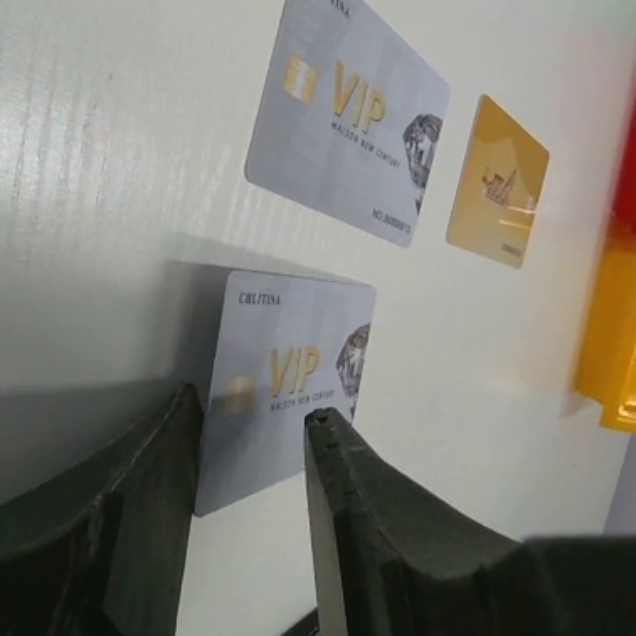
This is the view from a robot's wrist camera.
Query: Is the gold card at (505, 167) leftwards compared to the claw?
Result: no
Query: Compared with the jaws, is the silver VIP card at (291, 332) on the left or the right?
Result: right
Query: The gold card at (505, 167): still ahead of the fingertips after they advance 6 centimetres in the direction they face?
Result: yes
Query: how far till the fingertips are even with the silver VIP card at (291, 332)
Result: 28 millimetres
